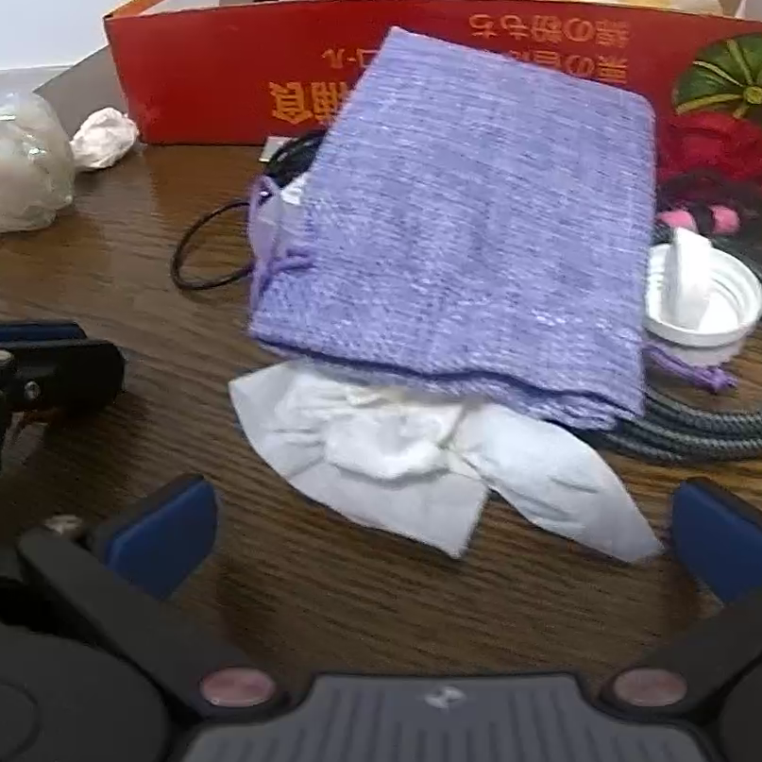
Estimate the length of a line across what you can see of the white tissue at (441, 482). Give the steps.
Real span ≈ 3.4 cm
Edges: (429, 544), (459, 399)
Span in pixels = sqrt((459 - 429)^2 + (544 - 399)^2) = 148 px
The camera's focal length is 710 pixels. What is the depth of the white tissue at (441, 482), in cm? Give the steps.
Depth = focal length * real span / span in pixels = 710 * 3.4 / 148 = 16.3 cm
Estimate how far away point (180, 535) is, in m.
0.111
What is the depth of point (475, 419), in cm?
15.8
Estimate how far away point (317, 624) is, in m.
0.143
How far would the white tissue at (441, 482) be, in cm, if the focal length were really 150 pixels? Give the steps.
Depth = focal length * real span / span in pixels = 150 * 3.4 / 148 = 3.4 cm
